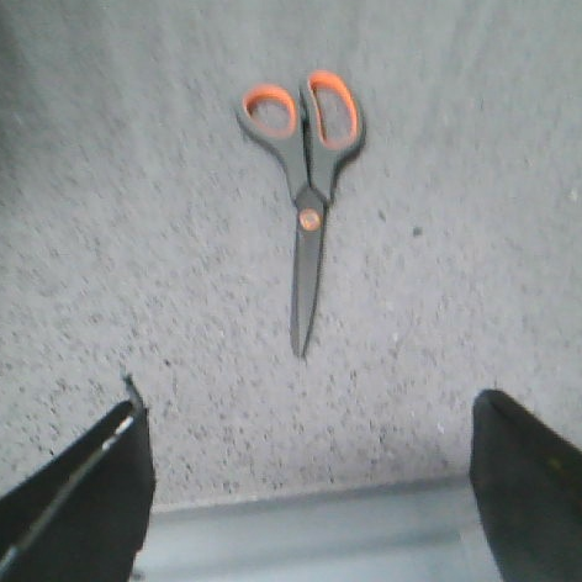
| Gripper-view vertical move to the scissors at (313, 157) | up |
